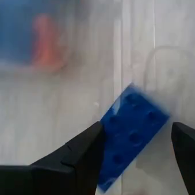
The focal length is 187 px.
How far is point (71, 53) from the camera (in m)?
0.143
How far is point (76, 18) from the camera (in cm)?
14.4
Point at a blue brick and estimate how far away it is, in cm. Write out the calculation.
Position in the image: (132, 134)
Endpoints: (100, 123), (137, 154)
Span in pixels = √((137 − 100)² + (154 − 123)²) = 48 px
True span ≈ 2.8 cm
Distance = focal length × true span / span in pixels = 187 × 2.8 / 48 = 10.9 cm
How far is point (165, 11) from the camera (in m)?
0.131
